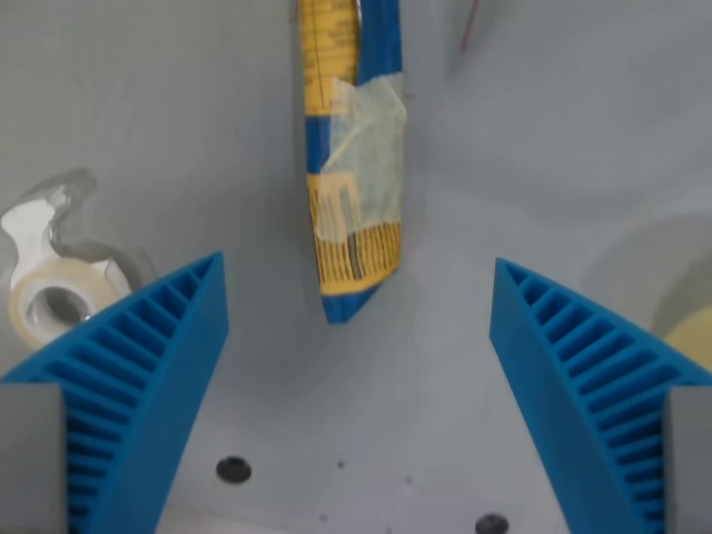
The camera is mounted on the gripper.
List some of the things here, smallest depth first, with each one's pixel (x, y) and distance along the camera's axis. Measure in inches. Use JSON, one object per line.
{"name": "clear tape dispenser", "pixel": [52, 290], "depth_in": 11.9}
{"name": "yellow round object", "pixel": [33, 323], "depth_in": 11.9}

